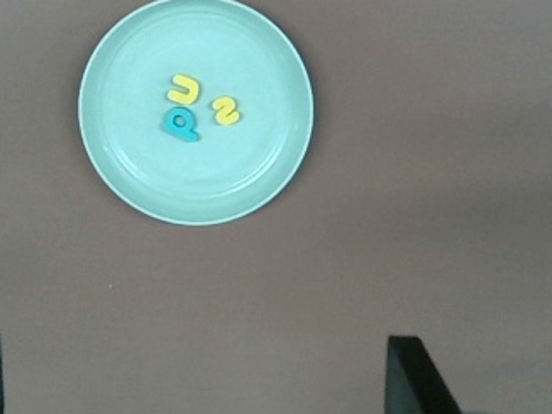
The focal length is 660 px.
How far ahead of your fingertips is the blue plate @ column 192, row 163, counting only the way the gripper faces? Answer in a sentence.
Ignoring sideways offset, the blue plate is ahead of the fingertips along the approach axis by 0.417 m.
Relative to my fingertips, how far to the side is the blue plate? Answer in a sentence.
The left/right gap between the gripper fingers and the blue plate measures 0.030 m left.
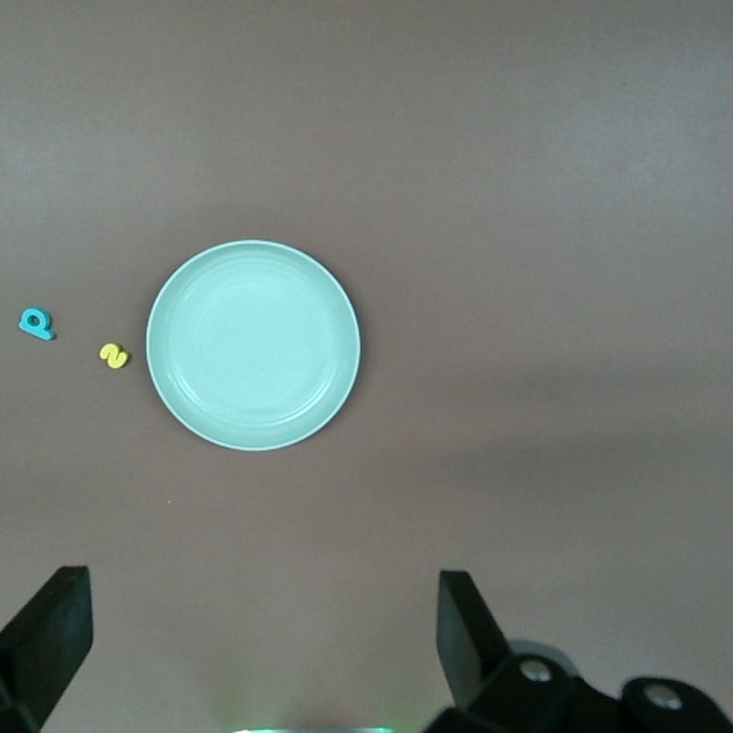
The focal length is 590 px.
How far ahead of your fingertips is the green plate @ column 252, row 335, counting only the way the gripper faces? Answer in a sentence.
Ignoring sideways offset, the green plate is ahead of the fingertips along the approach axis by 0.409 m.
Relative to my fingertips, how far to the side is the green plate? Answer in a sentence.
The left/right gap between the gripper fingers and the green plate measures 0.039 m left.
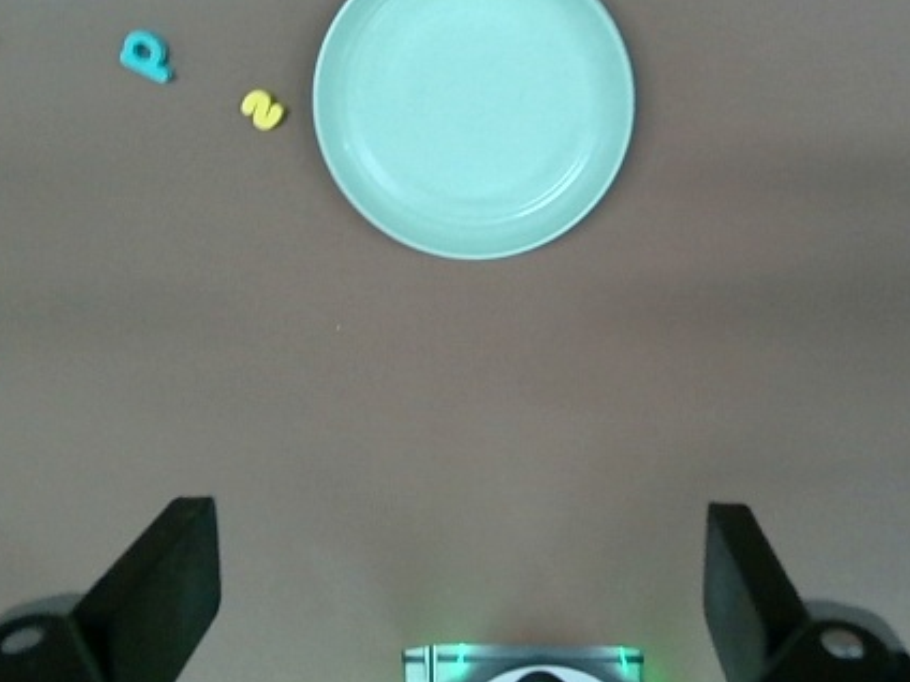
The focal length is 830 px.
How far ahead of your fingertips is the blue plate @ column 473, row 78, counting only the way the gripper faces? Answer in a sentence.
Ignoring sideways offset, the blue plate is ahead of the fingertips along the approach axis by 0.379 m.
